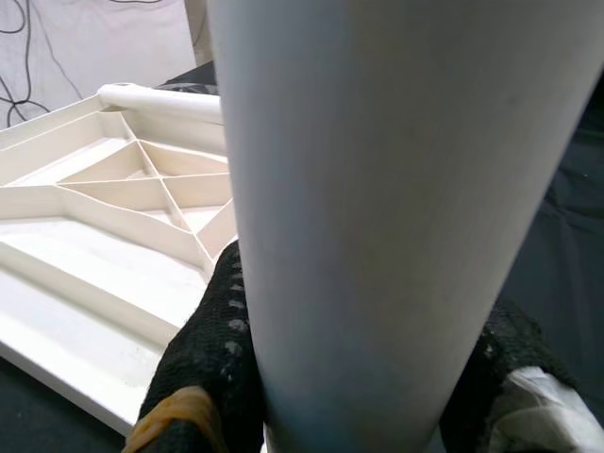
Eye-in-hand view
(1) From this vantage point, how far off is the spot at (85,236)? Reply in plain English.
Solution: The camera is 309mm from the spot at (85,236).
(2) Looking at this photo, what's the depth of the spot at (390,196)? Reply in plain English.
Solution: Depth: 48mm.
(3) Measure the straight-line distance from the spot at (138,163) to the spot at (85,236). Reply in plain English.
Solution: That's roughly 104mm.
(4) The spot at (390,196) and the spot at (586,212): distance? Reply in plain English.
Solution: My estimate is 370mm.
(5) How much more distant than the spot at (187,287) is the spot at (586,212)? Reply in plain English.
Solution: Roughly 66mm.
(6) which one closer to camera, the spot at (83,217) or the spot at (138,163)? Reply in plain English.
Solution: I'd say the spot at (83,217).
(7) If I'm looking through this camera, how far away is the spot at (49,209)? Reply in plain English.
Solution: 327mm, roughly.
